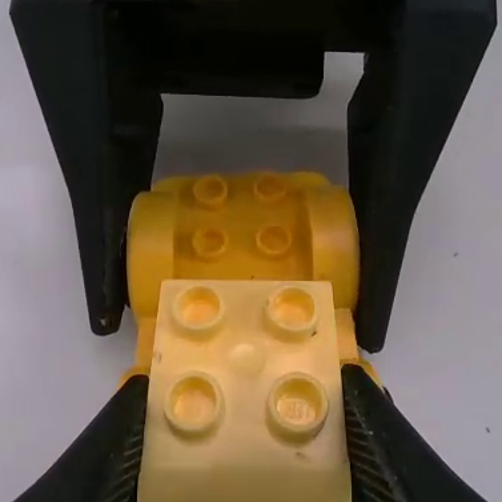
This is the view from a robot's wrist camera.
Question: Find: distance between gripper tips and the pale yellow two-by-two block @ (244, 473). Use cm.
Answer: 1.8 cm

